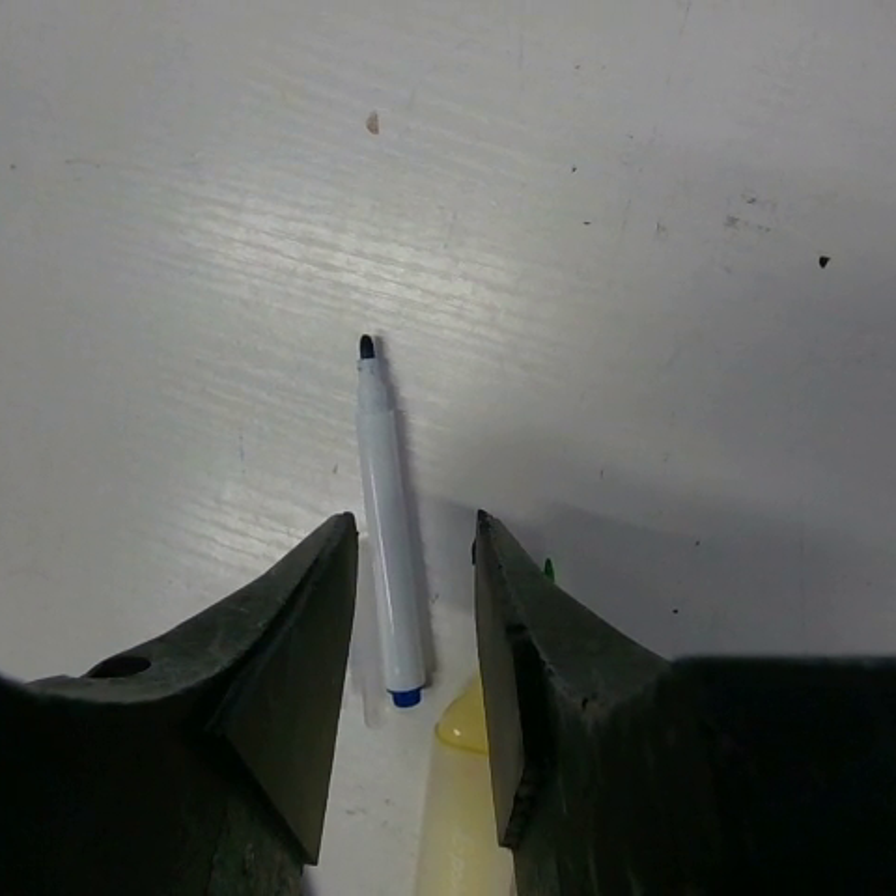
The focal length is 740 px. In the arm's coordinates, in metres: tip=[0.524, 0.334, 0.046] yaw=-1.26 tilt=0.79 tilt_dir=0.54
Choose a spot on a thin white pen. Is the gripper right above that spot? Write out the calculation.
Thin white pen: at (391, 542)
Spot straight below the gripper: (439, 512)
Gap right in the image ~ -0.012 m
Gap up in the image ~ -0.007 m
Image right, in the arm's axes = (cos(yaw), sin(yaw)) = (cos(-1.26), sin(-1.26)) = (0.306, -0.952)
Image up, in the arm's axes = (-sin(yaw), cos(yaw)) = (0.952, 0.306)
Move = gap right * image right + gap up * image up = -0.012 * (0.306, -0.952) + (-0.007) * (0.952, 0.306) = (-0.010, 0.009) m
New position = tip + move = (0.524, 0.334) + (-0.010, 0.009) = (0.514, 0.343) m
Length of the move = sqrt((-0.010)**2 + 0.009**2) = 0.013 m
Lined up (within 0.02 m)? 0.013 < 0.02, so yes
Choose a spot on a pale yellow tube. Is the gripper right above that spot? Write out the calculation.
Pale yellow tube: at (458, 803)
Spot straight below the gripper: (439, 512)
Gap right in the image ~ 0.004 m
Gap up in the image ~ -0.072 m
Image right, in the arm's axes = (cos(yaw), sin(yaw)) = (cos(-1.26), sin(-1.26)) = (0.306, -0.952)
Image up, in the arm's axes = (-sin(yaw), cos(yaw)) = (0.952, 0.306)
Move = gap right * image right + gap up * image up = 0.004 * (0.306, -0.952) + (-0.072) * (0.952, 0.306) = (-0.067, -0.026) m
New position = tip + move = (0.524, 0.334) + (-0.067, -0.026) = (0.457, 0.308) m
Length of the move = sqrt((-0.067)**2 + (-0.026)**2) = 0.072 m
Lined up (within 0.02 m)? 0.072 >= 0.02, so no
